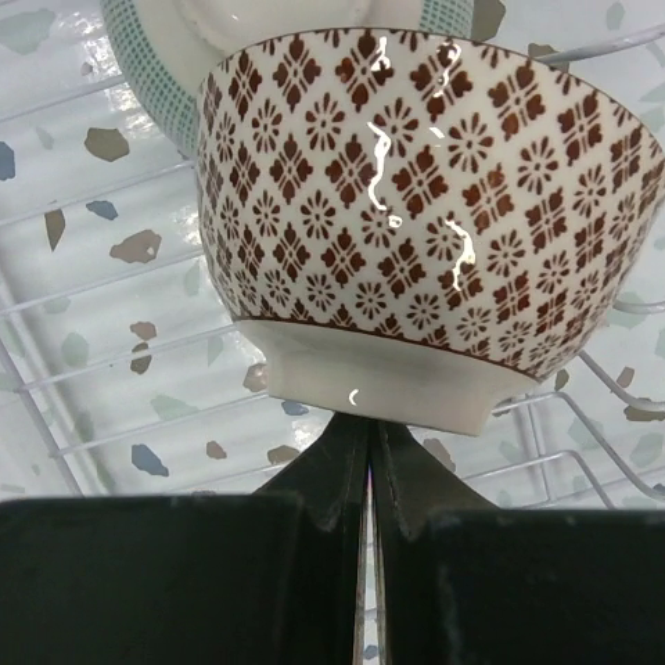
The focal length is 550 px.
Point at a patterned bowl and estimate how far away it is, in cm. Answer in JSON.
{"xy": [428, 207], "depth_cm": 8.9}
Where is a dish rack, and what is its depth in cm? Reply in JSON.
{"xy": [63, 423], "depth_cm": 23.3}
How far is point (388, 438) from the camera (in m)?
0.108
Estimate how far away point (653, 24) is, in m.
0.201
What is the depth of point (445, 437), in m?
0.245
